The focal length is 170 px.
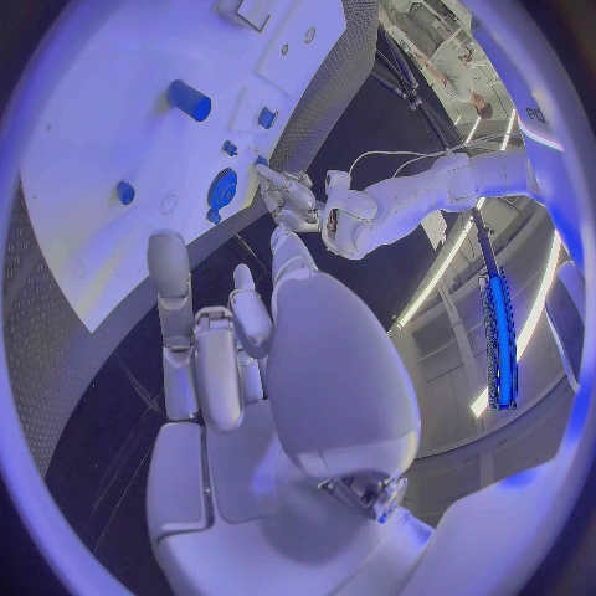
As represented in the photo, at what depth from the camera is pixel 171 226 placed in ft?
0.622

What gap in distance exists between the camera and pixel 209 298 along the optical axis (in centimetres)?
82.2

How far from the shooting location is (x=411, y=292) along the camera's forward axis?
1.019 meters

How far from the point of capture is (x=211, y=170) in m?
0.195

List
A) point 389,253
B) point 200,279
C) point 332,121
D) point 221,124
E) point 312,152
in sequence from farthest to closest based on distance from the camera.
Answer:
point 389,253, point 200,279, point 312,152, point 332,121, point 221,124

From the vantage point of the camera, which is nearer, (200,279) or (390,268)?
(200,279)

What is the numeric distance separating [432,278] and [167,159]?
2702mm

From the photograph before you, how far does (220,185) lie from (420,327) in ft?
9.501

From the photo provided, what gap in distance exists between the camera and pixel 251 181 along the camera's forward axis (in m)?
0.329

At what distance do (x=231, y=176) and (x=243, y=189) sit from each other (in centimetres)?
9.9

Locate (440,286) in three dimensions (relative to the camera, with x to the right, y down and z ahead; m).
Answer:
(2.229, -0.142, 1.933)

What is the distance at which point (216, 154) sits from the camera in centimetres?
18.2

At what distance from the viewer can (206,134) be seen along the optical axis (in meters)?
0.143

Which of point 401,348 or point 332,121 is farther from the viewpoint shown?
point 401,348

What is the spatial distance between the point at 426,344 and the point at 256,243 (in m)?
2.665

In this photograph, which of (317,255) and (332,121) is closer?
(332,121)

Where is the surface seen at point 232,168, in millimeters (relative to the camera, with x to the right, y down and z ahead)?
(-98, -172, 235)

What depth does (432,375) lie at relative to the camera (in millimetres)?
1961

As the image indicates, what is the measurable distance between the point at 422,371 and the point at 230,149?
3064 millimetres

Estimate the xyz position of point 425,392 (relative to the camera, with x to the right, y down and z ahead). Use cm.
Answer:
(212.0, 121.5, 199.9)

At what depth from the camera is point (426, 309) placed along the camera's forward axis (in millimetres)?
2144

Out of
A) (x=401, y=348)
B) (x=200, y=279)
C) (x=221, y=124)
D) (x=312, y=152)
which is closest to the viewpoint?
(x=221, y=124)

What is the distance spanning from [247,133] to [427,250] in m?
1.265
